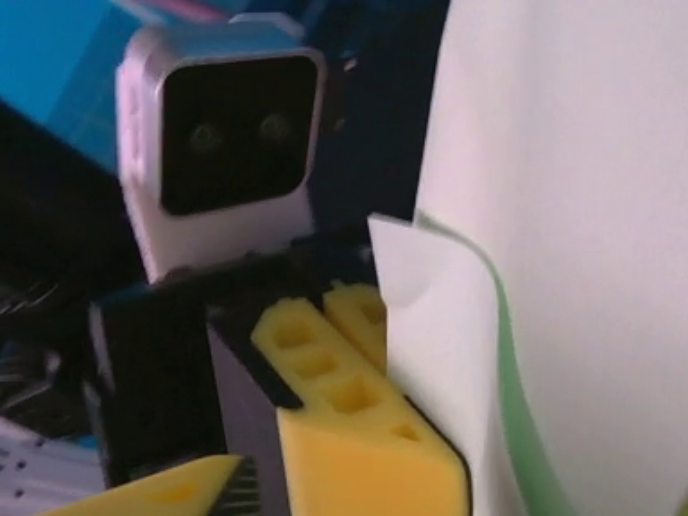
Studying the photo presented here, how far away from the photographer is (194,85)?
0.520ft

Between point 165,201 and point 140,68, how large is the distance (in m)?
0.033

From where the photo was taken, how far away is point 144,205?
0.178 metres

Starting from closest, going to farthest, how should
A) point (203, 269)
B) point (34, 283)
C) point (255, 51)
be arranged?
point (255, 51), point (203, 269), point (34, 283)

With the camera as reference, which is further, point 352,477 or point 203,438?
point 203,438

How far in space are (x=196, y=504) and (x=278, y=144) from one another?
0.118 meters

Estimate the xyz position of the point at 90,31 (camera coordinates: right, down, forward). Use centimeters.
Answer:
(-23.6, -21.1, 65.3)

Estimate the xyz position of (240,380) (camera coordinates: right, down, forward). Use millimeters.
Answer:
(-22, 26, 154)

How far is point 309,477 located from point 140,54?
10.1cm

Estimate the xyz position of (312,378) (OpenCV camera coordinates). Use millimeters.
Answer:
(-7, 26, 153)

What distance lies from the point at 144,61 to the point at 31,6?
560 millimetres

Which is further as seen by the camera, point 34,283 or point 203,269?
point 34,283

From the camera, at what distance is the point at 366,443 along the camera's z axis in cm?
13.5

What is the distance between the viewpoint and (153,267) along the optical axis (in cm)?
18.9

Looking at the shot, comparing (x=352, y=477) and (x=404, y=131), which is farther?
(x=404, y=131)

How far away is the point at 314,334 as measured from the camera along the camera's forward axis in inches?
6.39

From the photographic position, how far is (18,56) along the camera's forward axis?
0.647m

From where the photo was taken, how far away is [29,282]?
23.8cm

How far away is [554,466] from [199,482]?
0.134ft

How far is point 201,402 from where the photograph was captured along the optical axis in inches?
7.60

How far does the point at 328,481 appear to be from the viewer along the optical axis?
14.0cm

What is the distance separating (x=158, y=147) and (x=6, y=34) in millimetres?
568

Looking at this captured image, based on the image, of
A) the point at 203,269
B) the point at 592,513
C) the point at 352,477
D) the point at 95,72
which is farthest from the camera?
the point at 95,72
